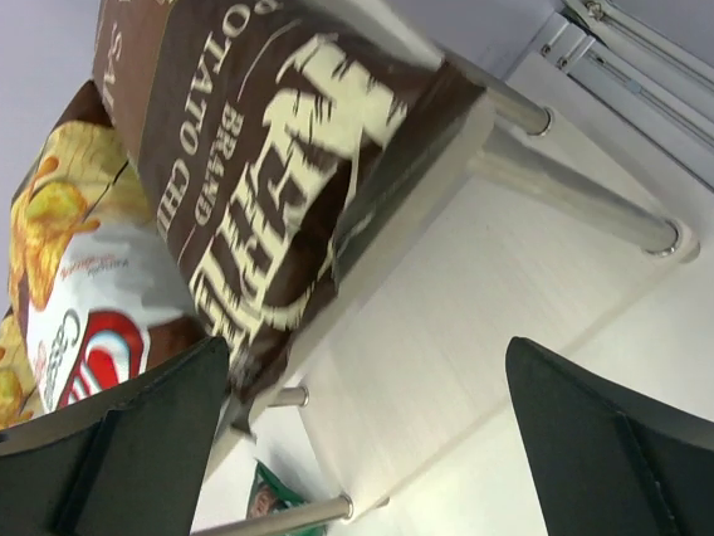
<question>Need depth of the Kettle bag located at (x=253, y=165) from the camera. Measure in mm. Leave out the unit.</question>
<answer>181</answer>
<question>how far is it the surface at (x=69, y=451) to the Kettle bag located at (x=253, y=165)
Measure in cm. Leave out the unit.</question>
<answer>12.6</answer>
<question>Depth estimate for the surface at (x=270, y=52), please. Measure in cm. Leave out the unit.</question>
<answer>17.1</answer>
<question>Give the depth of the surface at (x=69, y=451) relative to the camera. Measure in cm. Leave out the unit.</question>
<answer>7.3</answer>
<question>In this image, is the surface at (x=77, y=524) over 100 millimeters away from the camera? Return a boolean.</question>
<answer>False</answer>
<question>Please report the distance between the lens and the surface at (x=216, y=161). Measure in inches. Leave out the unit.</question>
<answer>7.7</answer>
